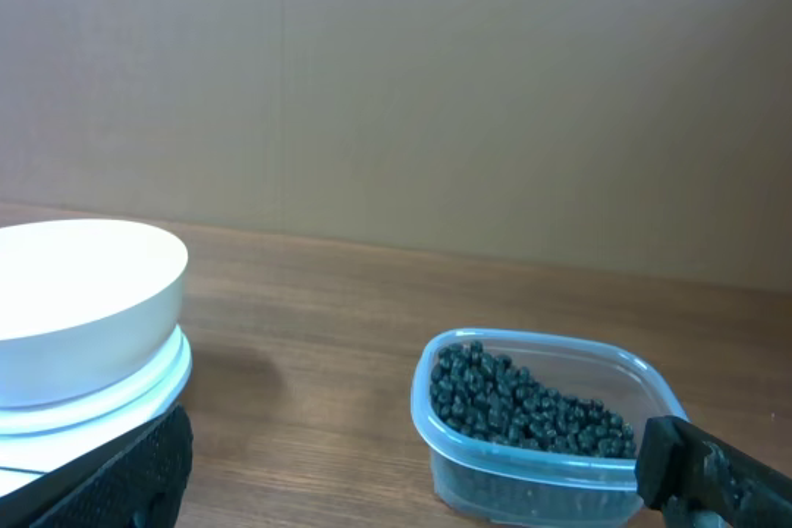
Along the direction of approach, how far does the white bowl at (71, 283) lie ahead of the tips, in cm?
25.6 cm
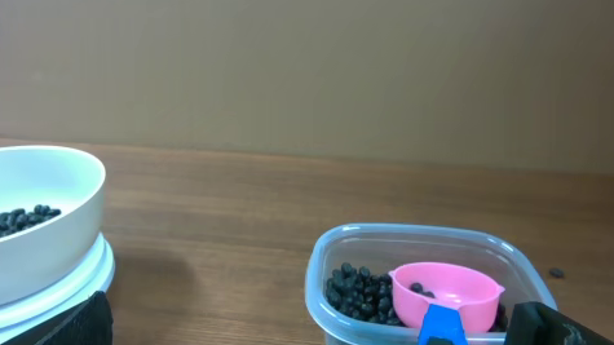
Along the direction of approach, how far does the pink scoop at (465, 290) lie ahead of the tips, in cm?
18.1 cm
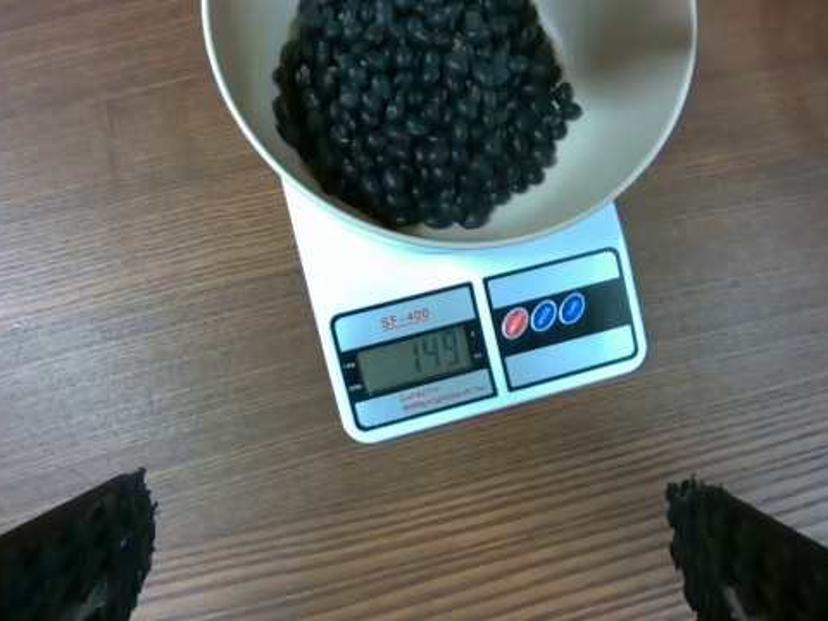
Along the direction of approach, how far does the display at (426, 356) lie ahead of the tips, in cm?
15.5 cm
